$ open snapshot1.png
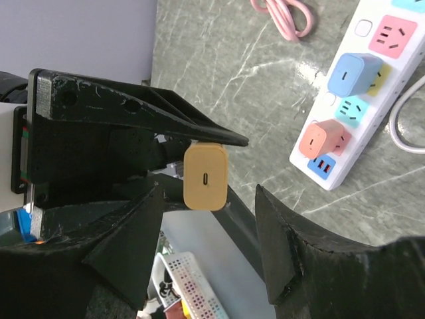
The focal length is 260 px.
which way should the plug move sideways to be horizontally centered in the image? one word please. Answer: left
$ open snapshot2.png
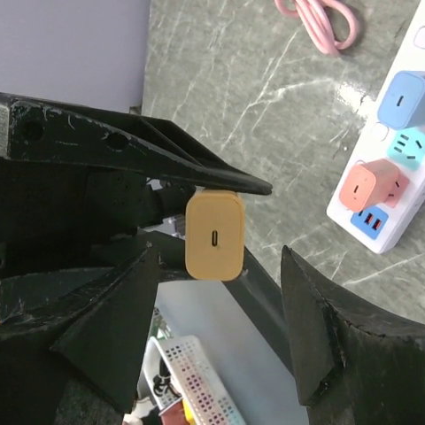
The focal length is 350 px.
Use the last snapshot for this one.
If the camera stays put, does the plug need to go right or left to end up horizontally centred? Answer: left
